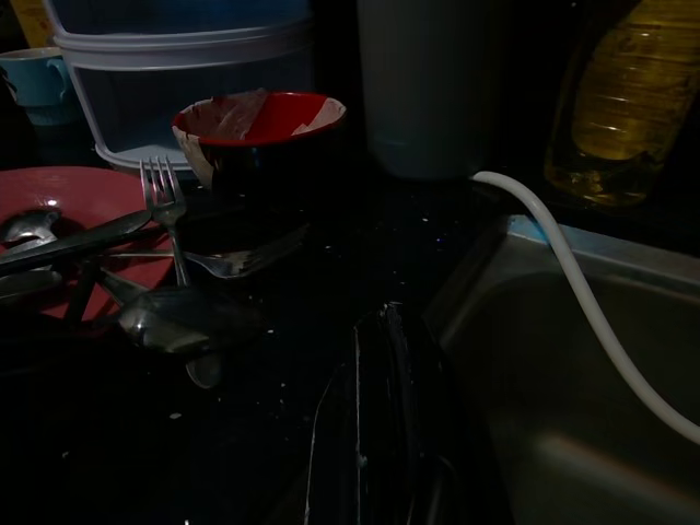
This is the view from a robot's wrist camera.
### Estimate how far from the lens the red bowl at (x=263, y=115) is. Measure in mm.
Approximately 383 mm.

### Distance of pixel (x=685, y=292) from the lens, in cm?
It's roughly 30.0 cm from the lens.

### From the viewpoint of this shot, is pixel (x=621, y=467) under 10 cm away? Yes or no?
no

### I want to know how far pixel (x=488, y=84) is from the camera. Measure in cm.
The camera is 33.6 cm from pixel (x=488, y=84).

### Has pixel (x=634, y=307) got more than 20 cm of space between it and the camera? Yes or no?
yes

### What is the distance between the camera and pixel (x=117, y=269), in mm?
It's about 261 mm away.

